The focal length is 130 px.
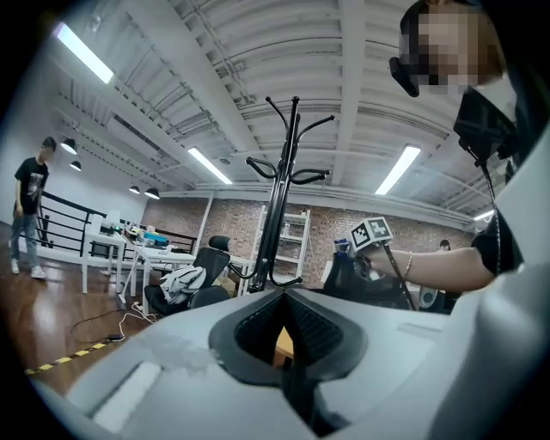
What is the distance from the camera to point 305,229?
2382 mm

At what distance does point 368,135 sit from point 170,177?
5576mm

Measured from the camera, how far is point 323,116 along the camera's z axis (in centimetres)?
146.4

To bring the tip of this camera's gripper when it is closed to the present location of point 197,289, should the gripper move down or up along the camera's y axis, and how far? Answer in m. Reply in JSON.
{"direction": "down", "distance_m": 0.503}

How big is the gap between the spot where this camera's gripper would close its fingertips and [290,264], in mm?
2950

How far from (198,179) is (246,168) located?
78.08 inches

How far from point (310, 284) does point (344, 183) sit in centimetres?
244.9

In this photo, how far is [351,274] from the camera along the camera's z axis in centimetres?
42.7

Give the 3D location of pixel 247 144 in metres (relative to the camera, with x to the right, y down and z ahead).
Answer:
(-0.548, -1.338, 1.972)

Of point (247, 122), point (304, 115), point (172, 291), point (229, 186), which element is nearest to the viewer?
point (172, 291)

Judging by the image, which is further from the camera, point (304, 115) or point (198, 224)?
point (198, 224)

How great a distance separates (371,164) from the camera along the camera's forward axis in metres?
2.01

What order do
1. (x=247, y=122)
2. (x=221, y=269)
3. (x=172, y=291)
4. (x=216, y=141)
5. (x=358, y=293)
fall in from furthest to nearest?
(x=216, y=141)
(x=247, y=122)
(x=221, y=269)
(x=172, y=291)
(x=358, y=293)

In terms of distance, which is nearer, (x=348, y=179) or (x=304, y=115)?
(x=304, y=115)

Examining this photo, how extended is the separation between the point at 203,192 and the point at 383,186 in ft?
16.02

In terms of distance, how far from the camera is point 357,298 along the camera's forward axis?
407 mm

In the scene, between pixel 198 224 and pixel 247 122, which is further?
pixel 198 224

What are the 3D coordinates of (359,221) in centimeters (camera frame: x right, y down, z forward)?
(186.5, -5.4, 275.1)

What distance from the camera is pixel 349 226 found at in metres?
2.79

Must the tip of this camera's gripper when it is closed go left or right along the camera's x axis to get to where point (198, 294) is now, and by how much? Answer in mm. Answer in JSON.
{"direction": "left", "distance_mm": 493}

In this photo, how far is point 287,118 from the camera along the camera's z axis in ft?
5.33

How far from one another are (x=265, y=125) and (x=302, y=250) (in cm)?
223.3

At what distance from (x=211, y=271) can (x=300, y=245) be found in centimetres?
206.4

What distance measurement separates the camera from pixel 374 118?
3.995 feet

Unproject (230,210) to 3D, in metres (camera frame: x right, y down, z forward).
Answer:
(-1.448, -0.401, 3.717)

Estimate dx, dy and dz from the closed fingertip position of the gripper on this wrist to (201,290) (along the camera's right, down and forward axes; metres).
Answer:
(-0.498, 0.366, 0.585)

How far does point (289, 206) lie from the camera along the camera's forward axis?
3.28m
